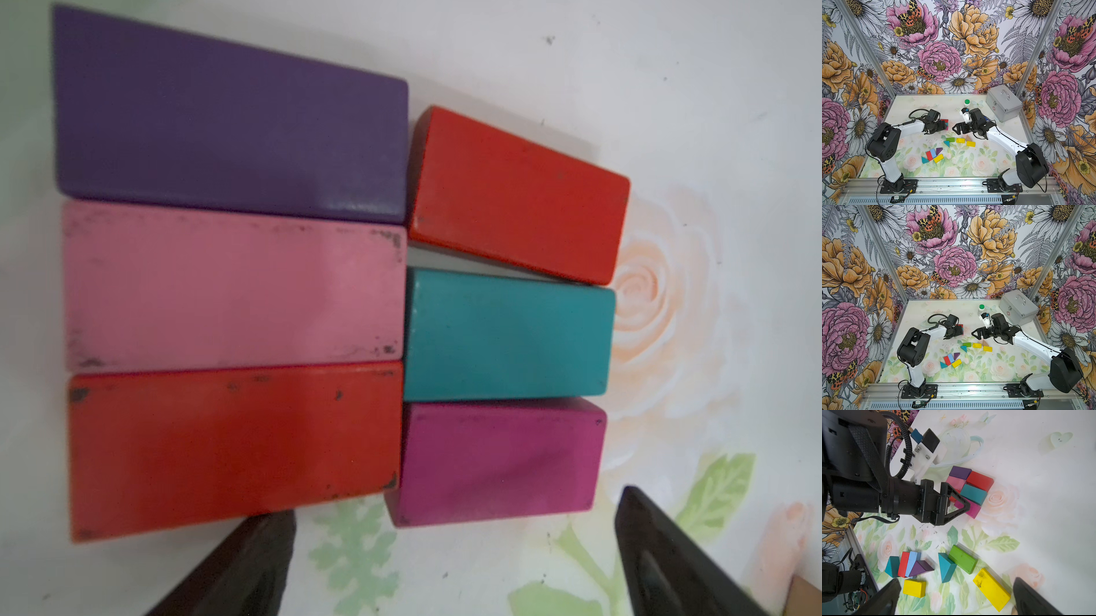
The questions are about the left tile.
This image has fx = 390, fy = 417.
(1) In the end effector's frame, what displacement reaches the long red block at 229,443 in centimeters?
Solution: left: 4.5, up: 2.9, back: 0.7
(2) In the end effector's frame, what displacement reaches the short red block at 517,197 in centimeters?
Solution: right: 1.5, up: 6.4, forward: 3.6
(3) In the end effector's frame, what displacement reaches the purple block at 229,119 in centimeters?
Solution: left: 4.2, up: 8.2, forward: 1.5
